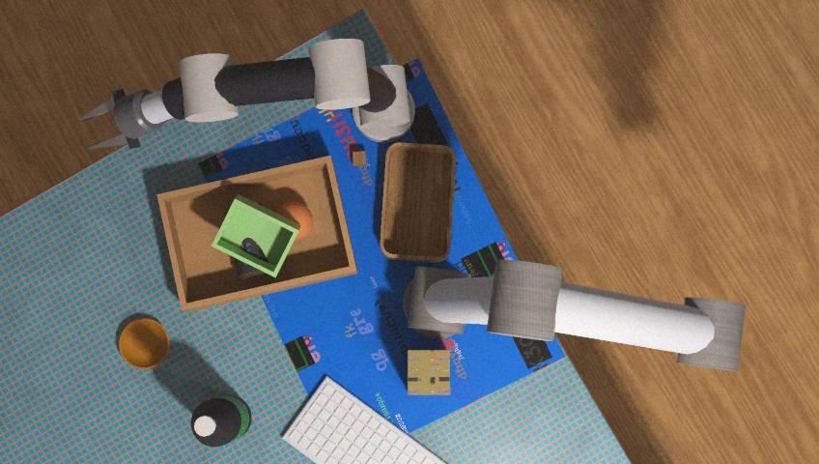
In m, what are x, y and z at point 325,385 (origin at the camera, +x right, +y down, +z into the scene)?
(-0.143, 0.261, 2.397)

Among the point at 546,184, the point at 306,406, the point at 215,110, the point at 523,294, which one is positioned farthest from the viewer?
the point at 546,184

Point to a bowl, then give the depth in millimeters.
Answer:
(144, 343), 2414 millimeters

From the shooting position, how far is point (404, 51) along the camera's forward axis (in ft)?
11.093

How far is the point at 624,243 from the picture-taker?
3.340 m

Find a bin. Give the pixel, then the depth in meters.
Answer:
(257,228), 2.362 meters

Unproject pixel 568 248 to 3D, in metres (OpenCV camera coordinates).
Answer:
(0.378, 0.040, 3.339)

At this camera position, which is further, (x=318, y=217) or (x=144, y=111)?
(x=318, y=217)

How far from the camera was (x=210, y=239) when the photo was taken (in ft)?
7.975

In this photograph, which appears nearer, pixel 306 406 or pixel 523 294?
pixel 523 294

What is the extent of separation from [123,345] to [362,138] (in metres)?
0.544

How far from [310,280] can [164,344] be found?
0.283m

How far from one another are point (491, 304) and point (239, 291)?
23.74 inches

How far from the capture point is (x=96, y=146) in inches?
90.65

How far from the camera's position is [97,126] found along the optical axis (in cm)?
336.4

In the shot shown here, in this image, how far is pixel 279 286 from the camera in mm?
2351

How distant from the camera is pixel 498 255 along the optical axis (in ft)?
7.978

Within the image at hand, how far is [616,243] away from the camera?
10.959 ft

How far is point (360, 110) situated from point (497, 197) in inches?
43.38
